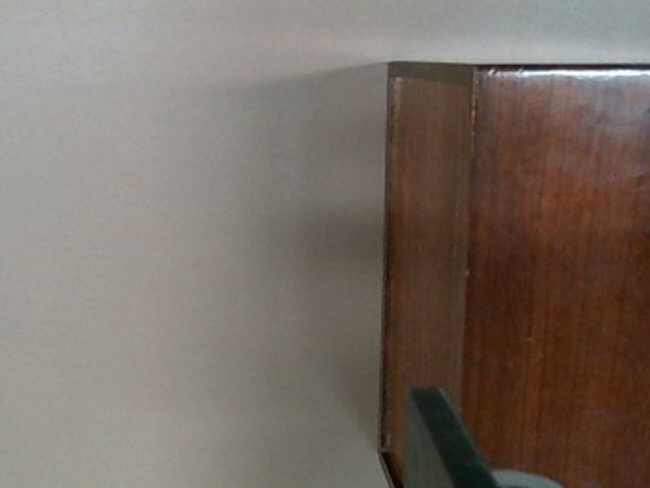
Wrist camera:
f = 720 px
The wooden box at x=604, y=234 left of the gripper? Nope
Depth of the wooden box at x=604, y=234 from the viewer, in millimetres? 391 millimeters
